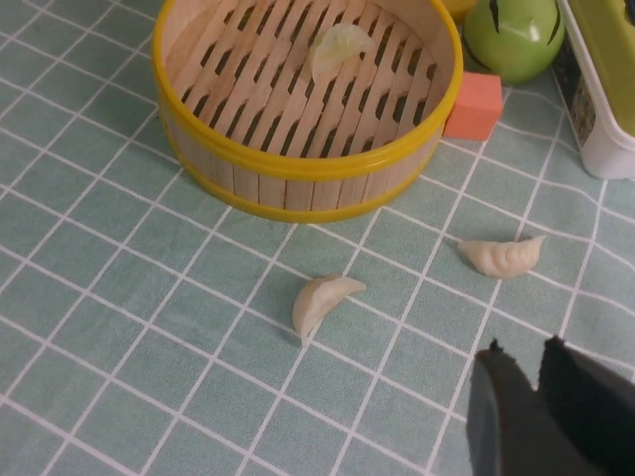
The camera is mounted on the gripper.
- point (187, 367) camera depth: 14.6 inches
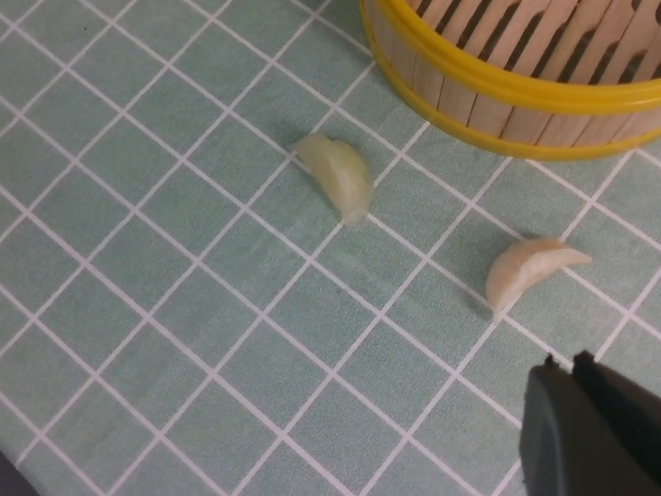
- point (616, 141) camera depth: 13.2 inches
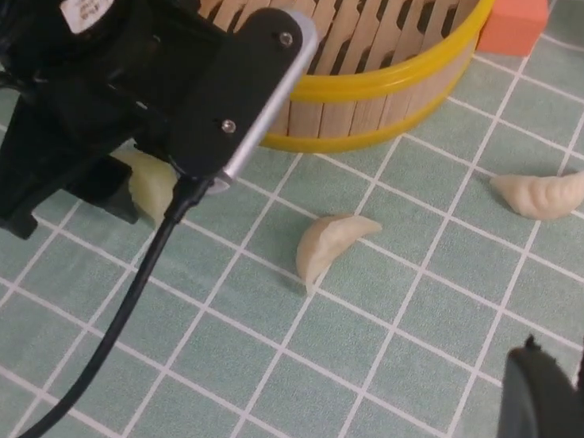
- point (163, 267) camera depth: 16.0 inches
